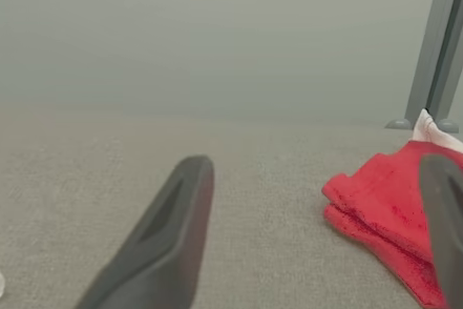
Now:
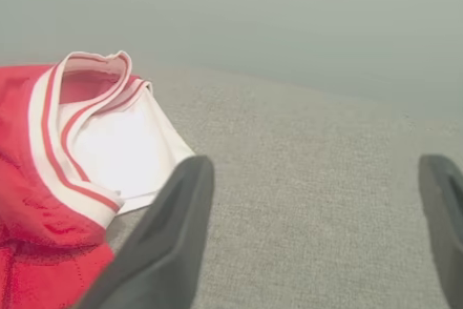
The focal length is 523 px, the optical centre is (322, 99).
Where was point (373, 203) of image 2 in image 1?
[236, 275]
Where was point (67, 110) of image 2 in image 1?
out of view
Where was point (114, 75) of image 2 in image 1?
out of view
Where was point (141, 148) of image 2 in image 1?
out of view
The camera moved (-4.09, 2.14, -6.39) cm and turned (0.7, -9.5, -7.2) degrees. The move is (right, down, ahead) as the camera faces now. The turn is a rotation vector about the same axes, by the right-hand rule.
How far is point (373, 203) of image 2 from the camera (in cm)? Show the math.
Match in image 1: (236, 275)
Lens distortion: small
With the camera's turn undone = (236, 275) rotated by (-0.7, 9.5, 7.2) degrees = (302, 273)
Shift in x = 302 - 373 = -71 px
Pixels from centre = 302 - 322 = -20 px
Depth = (focal length * move right - pixels from centre * move ahead) / shift = (523 * (-4.09) - (-20) * (-6.39)) / (-71) = (-2139.07 - 127.8) / (-71) = -2266.87 / (-71) = 31.9 cm
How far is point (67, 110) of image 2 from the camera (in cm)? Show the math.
Match in image 1: out of view, so can't triangulate
Depth by eye ≈ 31.9 cm
